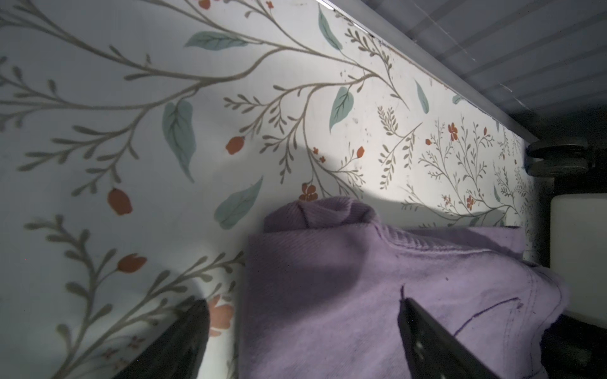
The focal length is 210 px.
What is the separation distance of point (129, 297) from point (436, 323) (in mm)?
118

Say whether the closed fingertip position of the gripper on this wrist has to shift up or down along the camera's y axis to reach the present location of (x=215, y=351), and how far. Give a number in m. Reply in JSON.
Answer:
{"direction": "down", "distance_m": 0.020}

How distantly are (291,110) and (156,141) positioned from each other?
0.229 ft

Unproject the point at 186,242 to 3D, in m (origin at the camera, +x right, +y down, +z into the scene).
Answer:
(-0.053, 0.022, 0.096)

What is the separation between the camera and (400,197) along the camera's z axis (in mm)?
173

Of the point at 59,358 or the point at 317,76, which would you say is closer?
the point at 59,358

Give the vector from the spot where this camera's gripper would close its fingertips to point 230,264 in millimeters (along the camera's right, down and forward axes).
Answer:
(-35, -16, 11)

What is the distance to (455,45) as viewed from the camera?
0.751 ft

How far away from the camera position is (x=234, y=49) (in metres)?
0.109

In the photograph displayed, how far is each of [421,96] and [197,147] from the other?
0.192m

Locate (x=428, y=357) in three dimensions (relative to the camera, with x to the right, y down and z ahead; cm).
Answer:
(4.4, 5.5, 7.4)

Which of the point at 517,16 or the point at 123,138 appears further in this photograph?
the point at 517,16

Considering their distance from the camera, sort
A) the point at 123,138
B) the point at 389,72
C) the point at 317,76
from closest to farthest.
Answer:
the point at 123,138, the point at 317,76, the point at 389,72

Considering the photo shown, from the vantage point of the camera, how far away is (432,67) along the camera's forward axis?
23.6cm

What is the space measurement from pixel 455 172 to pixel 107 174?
269 millimetres

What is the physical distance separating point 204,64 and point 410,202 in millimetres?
171

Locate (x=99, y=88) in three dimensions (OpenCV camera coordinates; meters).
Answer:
(-0.080, -0.037, 0.083)

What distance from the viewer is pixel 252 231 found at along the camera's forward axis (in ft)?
0.364

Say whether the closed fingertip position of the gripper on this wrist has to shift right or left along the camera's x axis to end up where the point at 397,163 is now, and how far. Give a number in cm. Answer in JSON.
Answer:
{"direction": "right", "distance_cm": 7.7}

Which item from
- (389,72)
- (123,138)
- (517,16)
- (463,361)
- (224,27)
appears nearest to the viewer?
(463,361)

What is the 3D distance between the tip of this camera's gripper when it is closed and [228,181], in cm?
6.7

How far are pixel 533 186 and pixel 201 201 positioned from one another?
1.607 feet

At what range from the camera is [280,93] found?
0.401ft

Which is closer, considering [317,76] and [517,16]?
[317,76]

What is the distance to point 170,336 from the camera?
2.79 inches

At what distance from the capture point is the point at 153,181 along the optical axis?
90 millimetres

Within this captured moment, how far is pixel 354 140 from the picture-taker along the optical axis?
150 mm
